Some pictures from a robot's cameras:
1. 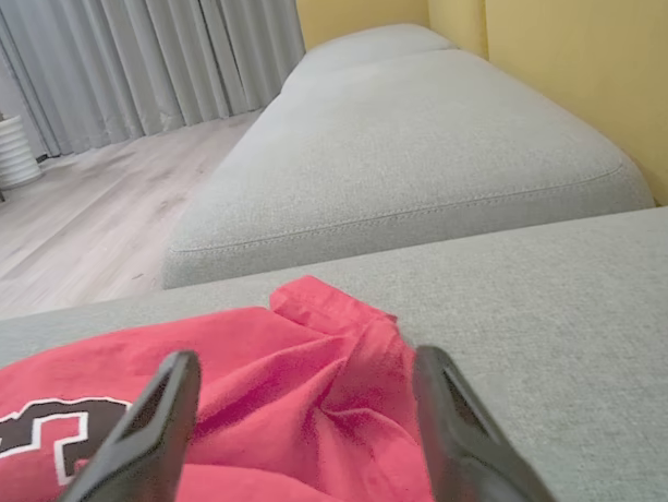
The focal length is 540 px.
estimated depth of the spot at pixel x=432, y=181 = 62.2 cm
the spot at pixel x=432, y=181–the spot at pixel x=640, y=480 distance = 46.9 cm
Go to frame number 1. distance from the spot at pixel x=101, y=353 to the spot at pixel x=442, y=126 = 60.5 cm
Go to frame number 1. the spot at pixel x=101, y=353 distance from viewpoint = 24.5 cm
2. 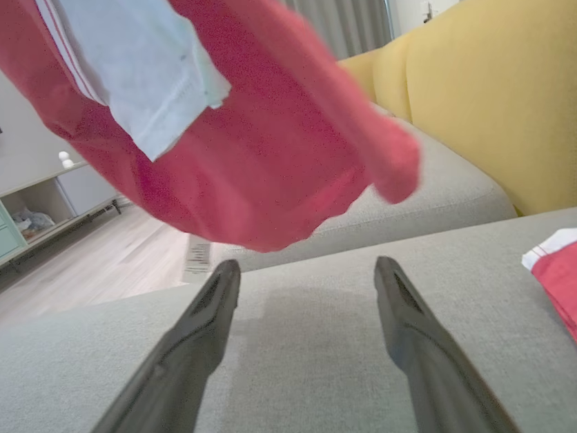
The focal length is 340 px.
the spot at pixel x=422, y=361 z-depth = 7.1 cm
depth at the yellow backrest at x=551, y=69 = 47.5 cm
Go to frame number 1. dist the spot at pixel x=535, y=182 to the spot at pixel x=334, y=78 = 88.7 cm
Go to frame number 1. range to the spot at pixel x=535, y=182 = 59.9 cm
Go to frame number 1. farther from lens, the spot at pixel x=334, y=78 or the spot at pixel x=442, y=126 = the spot at pixel x=334, y=78
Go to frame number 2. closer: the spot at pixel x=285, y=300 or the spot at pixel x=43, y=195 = the spot at pixel x=285, y=300
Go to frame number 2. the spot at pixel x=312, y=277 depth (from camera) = 38.0 cm
